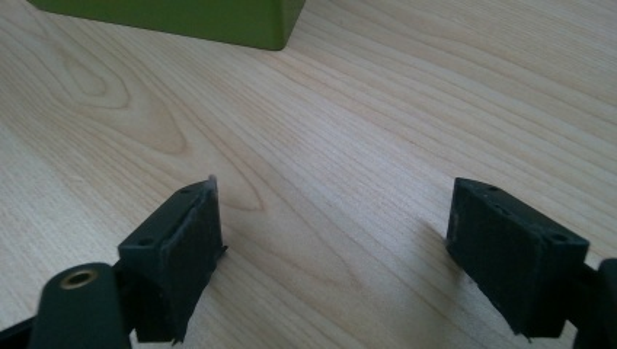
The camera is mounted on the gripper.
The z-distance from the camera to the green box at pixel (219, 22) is 17.7 centimetres.
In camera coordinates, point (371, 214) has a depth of 13.6 centimetres.
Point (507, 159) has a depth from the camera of 14.9 centimetres.
